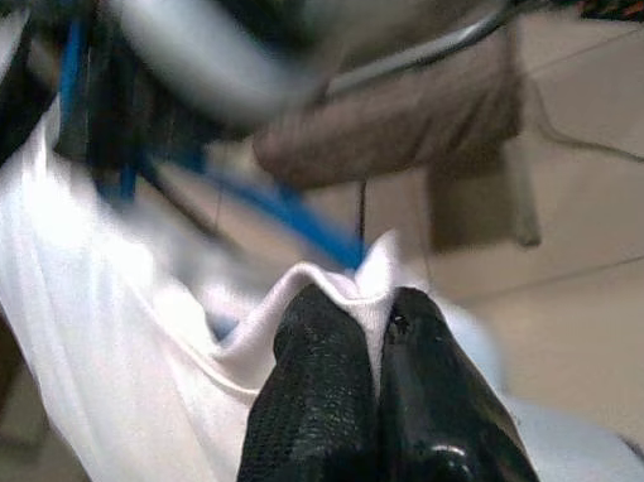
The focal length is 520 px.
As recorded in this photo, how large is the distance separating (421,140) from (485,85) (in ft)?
0.388

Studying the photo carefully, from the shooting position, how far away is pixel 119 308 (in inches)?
7.96

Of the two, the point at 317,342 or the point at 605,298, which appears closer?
the point at 317,342

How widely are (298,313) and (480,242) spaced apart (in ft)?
3.213

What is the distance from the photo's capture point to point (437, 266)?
1.013m

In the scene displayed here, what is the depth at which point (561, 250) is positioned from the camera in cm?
94.1

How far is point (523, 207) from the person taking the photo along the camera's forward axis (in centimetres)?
89.1

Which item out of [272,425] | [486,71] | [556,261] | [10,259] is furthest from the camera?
[556,261]

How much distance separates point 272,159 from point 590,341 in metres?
0.605

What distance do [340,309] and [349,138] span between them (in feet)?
2.348

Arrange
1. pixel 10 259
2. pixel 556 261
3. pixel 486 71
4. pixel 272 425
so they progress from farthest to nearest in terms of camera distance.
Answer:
pixel 556 261 → pixel 486 71 → pixel 10 259 → pixel 272 425

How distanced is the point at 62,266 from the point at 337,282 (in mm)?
184

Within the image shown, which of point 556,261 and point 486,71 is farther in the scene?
point 556,261

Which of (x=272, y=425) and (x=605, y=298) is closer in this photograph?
(x=272, y=425)

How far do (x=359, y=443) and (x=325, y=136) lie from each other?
74.4 cm

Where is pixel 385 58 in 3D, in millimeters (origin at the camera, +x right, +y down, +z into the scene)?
(92, -263, 753)

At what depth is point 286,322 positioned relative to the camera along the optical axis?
0.080 meters

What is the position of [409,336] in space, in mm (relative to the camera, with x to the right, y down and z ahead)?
(13, 14, 73)

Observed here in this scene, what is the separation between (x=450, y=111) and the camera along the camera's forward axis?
0.740 m

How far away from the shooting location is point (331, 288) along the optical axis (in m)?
0.084

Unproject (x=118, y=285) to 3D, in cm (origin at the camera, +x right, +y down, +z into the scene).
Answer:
(-8.2, 1.8, 20.5)

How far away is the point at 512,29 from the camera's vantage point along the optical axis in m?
0.743

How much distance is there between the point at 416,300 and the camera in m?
0.081
